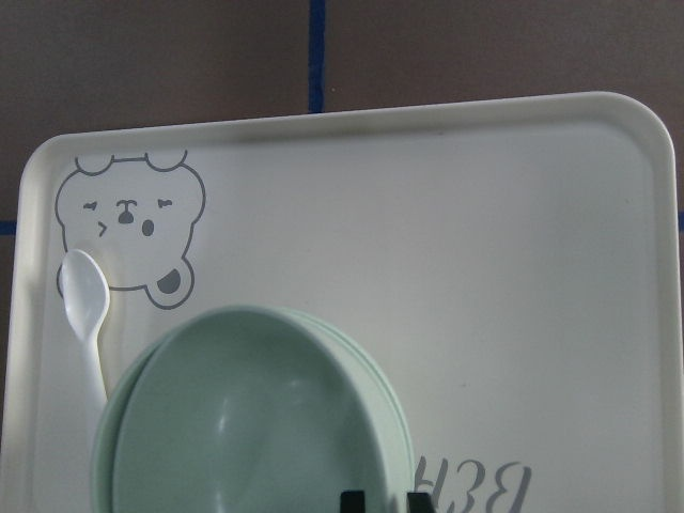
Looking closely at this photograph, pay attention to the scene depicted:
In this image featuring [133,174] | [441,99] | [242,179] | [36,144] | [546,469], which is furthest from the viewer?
[36,144]

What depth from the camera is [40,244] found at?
32.8cm

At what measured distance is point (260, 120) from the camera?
0.952 feet

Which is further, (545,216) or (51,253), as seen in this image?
(51,253)

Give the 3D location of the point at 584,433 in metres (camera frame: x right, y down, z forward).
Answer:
(0.115, 0.085, 0.236)

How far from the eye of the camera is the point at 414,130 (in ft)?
0.889

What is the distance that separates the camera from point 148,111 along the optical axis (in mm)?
318

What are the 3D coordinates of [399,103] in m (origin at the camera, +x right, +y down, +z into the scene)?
(0.031, -0.085, 0.276)

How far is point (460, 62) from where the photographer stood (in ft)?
0.882

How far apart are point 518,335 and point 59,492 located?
0.962 ft

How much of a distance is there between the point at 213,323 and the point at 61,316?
15.2 centimetres

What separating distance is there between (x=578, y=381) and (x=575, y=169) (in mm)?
104

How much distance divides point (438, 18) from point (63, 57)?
0.255 m

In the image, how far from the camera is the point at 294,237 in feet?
0.930

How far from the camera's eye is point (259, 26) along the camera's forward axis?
30.3cm

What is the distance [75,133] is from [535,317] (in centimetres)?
31.1

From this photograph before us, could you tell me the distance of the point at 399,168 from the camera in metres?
0.271

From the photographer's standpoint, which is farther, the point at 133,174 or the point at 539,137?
the point at 133,174

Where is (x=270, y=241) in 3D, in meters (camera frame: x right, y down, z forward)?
(-0.042, -0.008, 0.287)

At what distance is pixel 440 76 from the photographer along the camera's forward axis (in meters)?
0.271

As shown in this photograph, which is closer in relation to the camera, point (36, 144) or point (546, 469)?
point (546, 469)

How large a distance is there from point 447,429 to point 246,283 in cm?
13.6

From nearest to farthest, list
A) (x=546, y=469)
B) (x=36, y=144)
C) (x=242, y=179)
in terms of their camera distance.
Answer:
(x=546, y=469) → (x=242, y=179) → (x=36, y=144)
